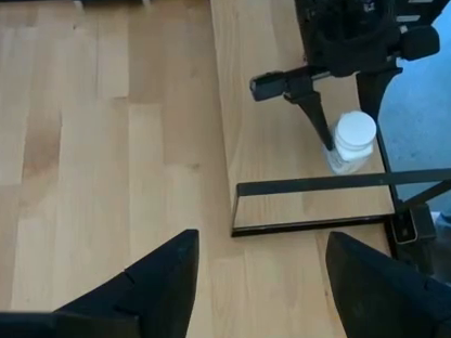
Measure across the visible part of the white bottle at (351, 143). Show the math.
True size ~ 4.4 cm
Endpoints: (333, 136), (371, 152)
Apparent size = sqrt((371 - 333)**2 + (152 - 136)**2) = 41 px
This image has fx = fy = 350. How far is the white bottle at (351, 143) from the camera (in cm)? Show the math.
Depth = focal length * true size / apparent size = 350 * 4.4 / 41 = 37.6 cm
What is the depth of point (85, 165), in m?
0.484
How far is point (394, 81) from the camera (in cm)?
151.0
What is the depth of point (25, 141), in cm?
49.1
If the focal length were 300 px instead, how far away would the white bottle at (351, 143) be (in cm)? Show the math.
Depth = focal length * true size / apparent size = 300 * 4.4 / 41 = 32.2 cm
